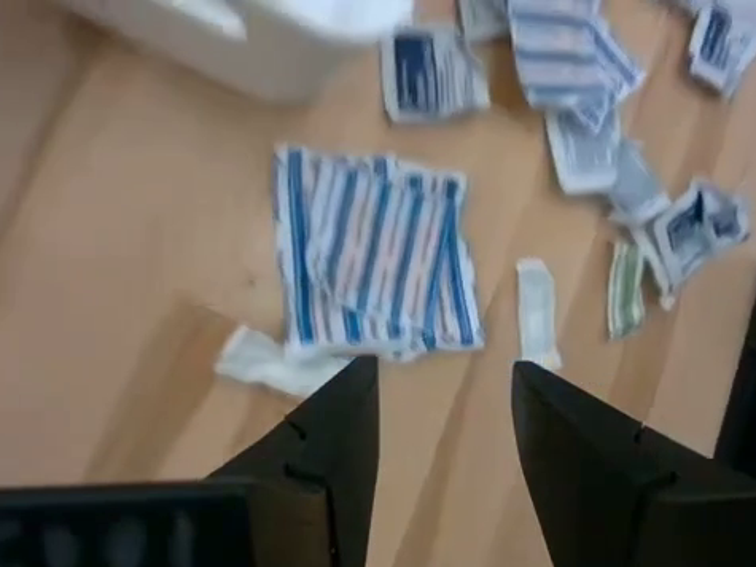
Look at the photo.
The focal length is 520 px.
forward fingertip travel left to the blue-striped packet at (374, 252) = 12.0cm
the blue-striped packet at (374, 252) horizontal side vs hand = left
